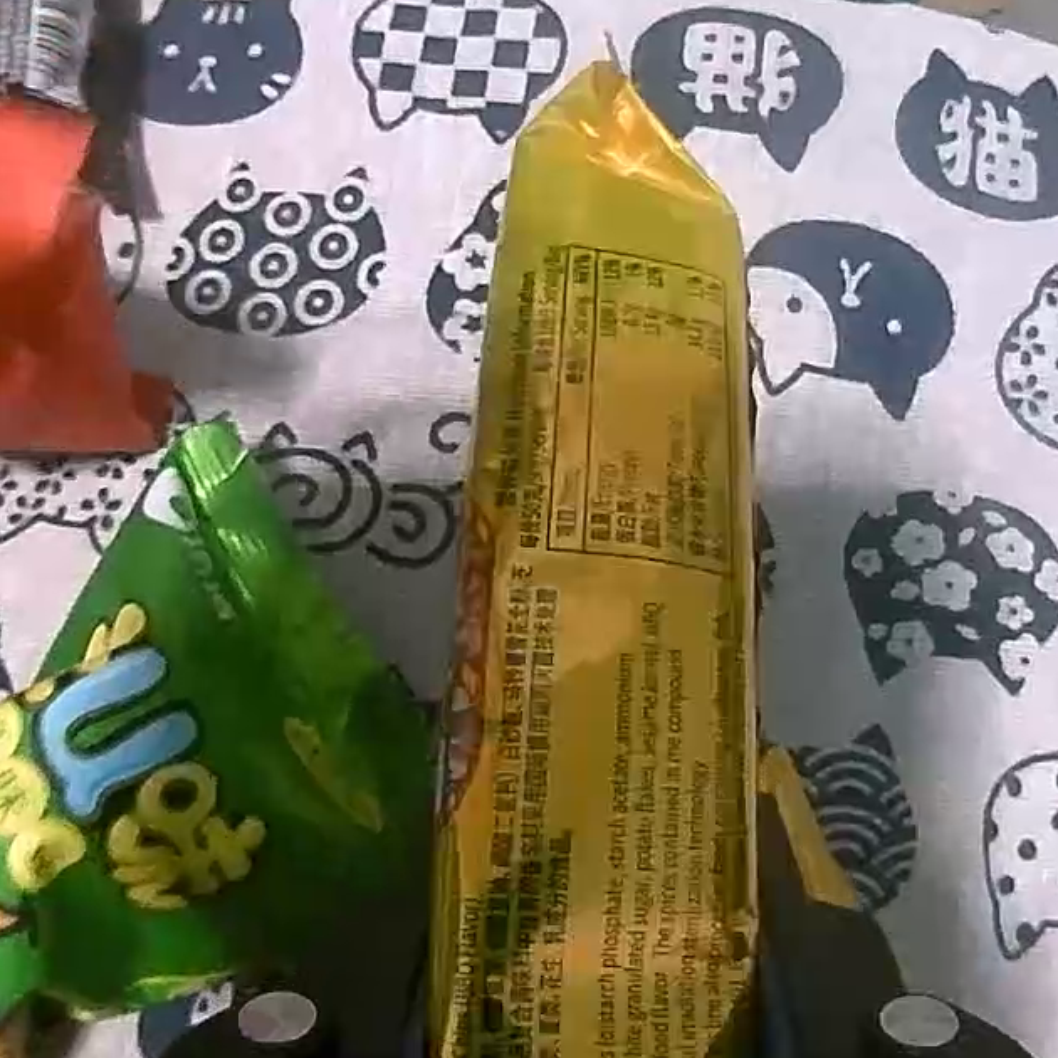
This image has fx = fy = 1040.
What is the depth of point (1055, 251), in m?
0.176
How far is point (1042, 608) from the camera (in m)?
0.168
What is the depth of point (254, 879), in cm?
12.3
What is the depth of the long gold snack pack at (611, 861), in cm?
9.6
